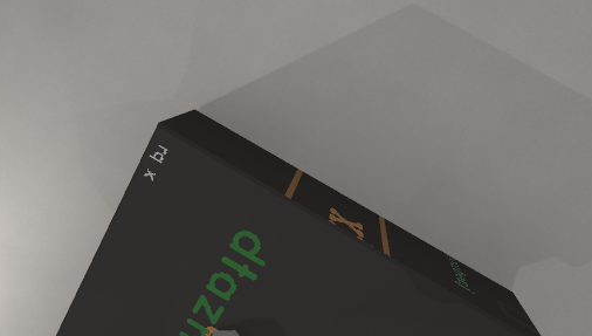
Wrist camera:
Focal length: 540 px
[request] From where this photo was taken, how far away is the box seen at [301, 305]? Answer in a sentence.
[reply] That's 134 mm.
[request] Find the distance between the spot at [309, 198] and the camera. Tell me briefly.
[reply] Looks like 138 mm.
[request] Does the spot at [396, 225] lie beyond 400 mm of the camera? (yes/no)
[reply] no
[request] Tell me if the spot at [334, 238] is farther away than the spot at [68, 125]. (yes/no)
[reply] no
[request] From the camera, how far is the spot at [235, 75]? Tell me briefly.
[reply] Around 156 mm.
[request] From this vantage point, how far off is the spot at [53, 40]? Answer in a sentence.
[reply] The depth is 160 mm.
